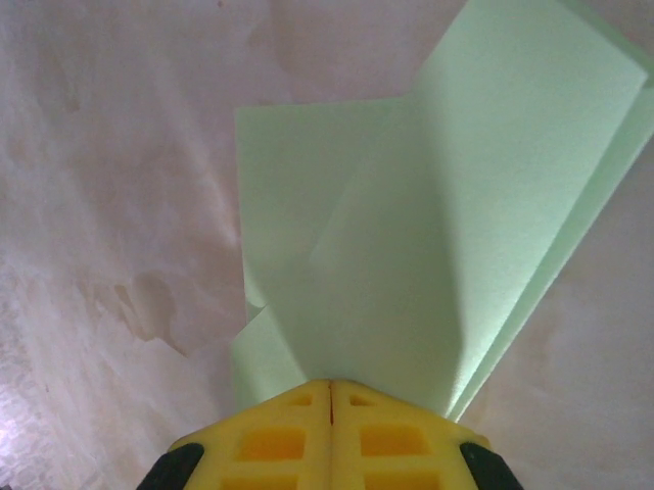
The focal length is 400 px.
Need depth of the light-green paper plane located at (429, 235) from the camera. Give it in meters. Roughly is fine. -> 0.07m.
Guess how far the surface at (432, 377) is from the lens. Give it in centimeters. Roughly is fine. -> 8cm.
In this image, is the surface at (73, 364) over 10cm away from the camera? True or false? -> True.
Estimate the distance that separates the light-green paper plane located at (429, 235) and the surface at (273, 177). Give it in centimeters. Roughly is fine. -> 4cm.
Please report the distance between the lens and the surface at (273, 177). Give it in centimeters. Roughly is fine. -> 9cm.
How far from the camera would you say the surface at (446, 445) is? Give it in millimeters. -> 63mm.
